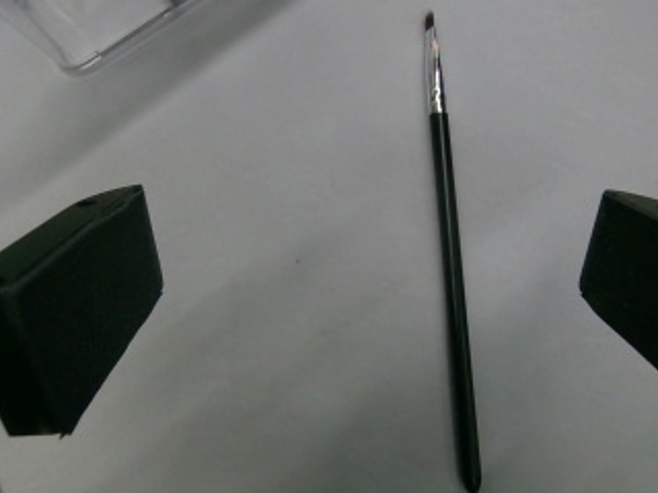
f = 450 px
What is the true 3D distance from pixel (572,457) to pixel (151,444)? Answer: Around 126 millimetres.
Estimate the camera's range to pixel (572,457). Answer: Around 130 millimetres.
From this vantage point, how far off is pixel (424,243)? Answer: Around 140 millimetres.
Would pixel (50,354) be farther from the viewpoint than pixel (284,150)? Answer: No.
